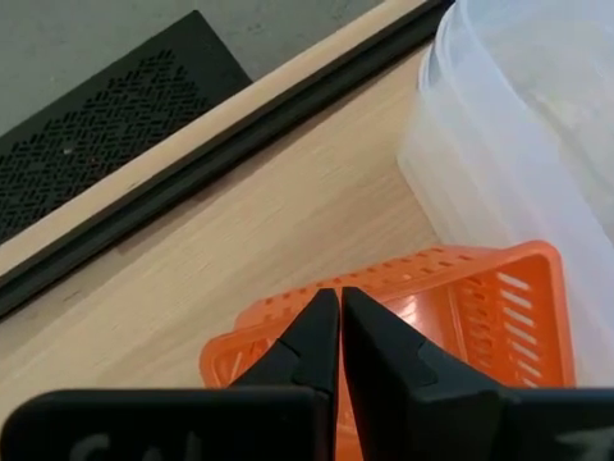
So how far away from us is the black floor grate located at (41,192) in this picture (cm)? The black floor grate located at (41,192) sits about 56.4 cm away.
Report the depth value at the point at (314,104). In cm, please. It's 27.9 cm away.
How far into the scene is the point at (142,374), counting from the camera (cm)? That's 22.4 cm.
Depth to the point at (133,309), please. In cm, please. I'd say 22.9 cm.
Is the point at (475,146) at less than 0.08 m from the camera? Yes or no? no
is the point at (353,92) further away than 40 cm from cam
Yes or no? no
